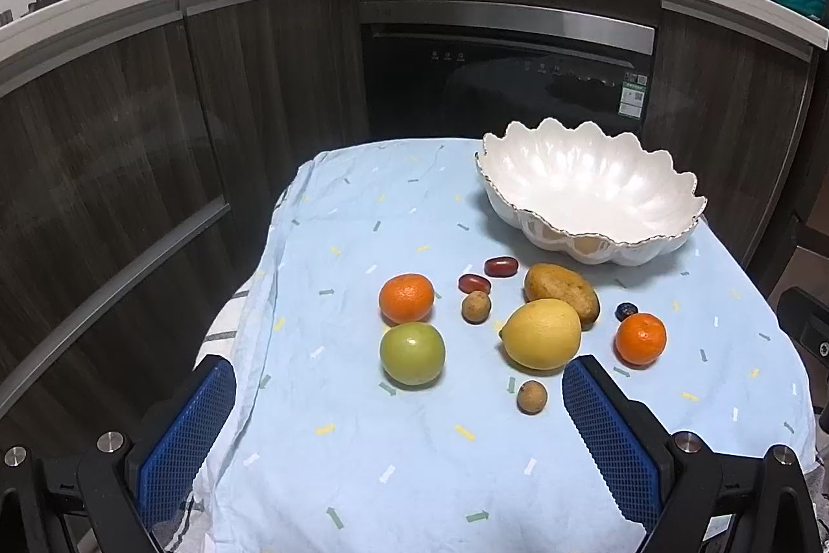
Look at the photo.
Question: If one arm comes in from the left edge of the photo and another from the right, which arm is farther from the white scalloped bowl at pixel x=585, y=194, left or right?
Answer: Left

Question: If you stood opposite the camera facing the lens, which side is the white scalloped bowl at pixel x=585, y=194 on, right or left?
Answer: Left

